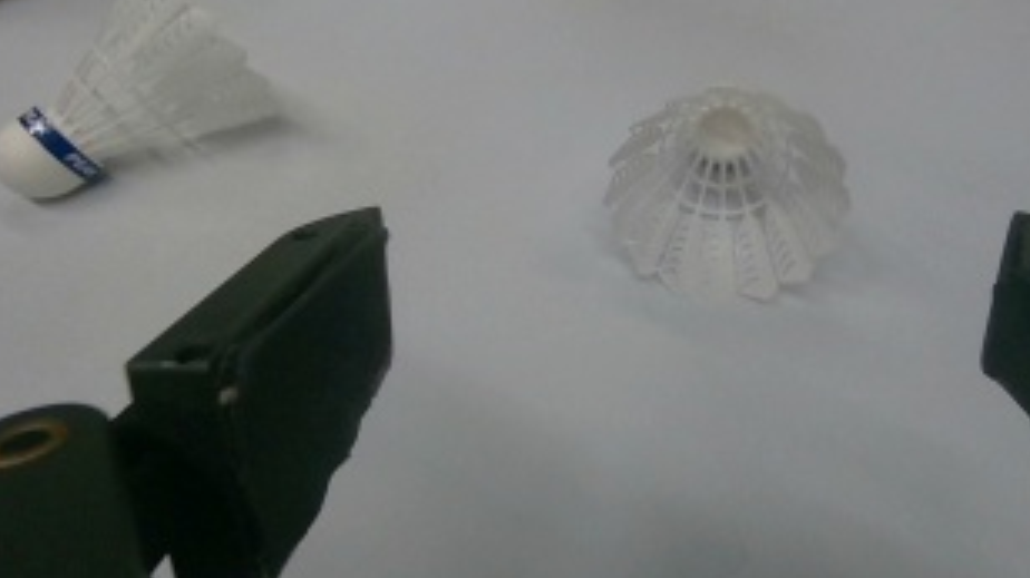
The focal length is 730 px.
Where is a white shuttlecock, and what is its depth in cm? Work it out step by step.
Pixel: (165, 85)
Endpoints: (51, 195), (217, 30)
Span in pixels = √((217 − 51)² + (195 − 30)²) = 234 px
Actual span ≈ 7.4 cm
Depth = focal length × actual span ÷ span in pixels = 730 × 7.4 ÷ 234 = 23.1 cm
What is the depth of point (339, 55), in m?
0.300
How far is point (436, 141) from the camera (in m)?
0.262
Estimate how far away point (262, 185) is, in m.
0.242
